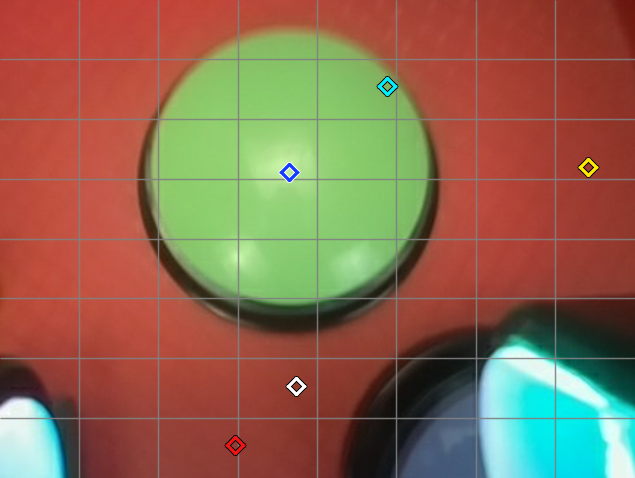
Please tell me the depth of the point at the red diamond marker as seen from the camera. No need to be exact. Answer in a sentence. The camera is 17 centimetres from the point at the red diamond marker.
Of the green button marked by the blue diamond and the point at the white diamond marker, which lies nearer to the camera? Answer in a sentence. The nearer one is the green button marked by the blue diamond.
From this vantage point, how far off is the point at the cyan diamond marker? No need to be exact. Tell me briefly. About 15 centimetres.
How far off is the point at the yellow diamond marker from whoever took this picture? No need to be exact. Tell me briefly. Estimated at 18 centimetres.
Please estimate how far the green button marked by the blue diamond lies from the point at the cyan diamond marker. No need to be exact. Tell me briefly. Approximately 3 centimetres.
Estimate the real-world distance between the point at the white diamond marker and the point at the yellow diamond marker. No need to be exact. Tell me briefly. Just about 11 centimetres.
